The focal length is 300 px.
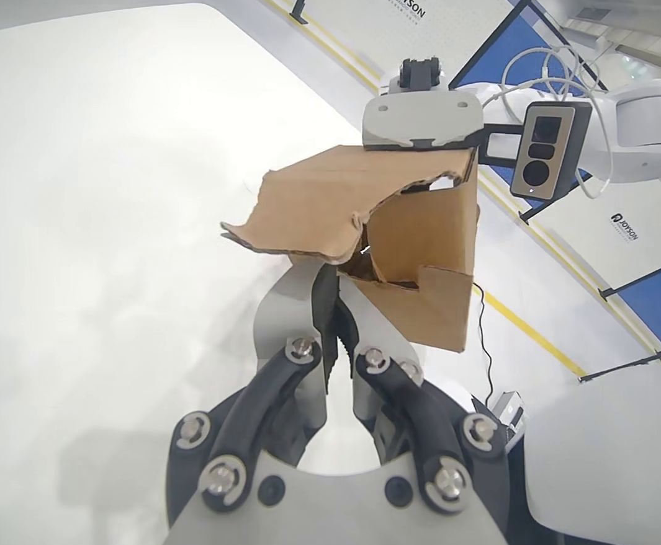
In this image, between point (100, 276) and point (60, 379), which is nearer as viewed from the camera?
point (60, 379)

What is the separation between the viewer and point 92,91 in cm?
29.7

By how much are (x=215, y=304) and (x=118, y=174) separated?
149mm

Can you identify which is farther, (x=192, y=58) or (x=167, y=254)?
(x=192, y=58)

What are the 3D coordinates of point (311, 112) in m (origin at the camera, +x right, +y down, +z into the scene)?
(-0.034, -0.285, 0.532)

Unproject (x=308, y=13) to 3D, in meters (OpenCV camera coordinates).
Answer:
(-0.189, -2.227, 2.513)

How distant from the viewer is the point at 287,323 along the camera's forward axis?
9.7cm

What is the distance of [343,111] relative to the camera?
203.7cm

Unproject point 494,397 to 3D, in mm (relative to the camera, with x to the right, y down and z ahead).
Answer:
(795, 605, 1379)

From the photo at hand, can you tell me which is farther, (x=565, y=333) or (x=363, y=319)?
(x=565, y=333)

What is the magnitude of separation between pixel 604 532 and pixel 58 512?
0.447 meters

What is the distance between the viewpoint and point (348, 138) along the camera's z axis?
559mm

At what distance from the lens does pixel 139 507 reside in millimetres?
169

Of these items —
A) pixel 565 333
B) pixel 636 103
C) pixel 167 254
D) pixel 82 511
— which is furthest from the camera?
pixel 565 333

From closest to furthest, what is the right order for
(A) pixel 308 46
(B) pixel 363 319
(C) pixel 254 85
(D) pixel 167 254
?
(B) pixel 363 319, (D) pixel 167 254, (C) pixel 254 85, (A) pixel 308 46

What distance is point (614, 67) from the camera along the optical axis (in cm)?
228.0

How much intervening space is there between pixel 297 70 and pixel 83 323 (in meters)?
2.256

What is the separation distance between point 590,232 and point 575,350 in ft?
4.809

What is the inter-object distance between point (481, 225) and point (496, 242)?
0.182m

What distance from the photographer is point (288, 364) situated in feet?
0.274

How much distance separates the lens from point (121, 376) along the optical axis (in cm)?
19.8

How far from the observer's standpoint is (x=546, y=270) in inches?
100.93

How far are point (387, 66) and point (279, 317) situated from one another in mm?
3142
